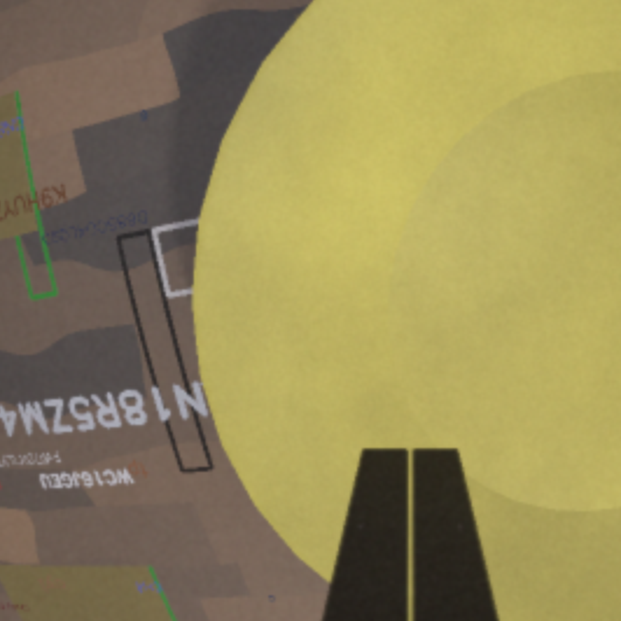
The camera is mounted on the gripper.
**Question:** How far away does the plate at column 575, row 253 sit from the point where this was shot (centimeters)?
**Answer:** 18.0 cm or so.

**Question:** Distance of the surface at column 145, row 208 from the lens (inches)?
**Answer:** Close to 7.8 in.

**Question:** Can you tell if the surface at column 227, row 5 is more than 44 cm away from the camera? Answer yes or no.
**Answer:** No

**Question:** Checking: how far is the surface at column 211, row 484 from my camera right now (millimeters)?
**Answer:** Close to 222 mm.

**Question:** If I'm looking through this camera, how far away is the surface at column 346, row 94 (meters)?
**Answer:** The camera is 0.166 m from the surface at column 346, row 94.

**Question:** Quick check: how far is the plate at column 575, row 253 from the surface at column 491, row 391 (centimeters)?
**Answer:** About 5.2 cm.

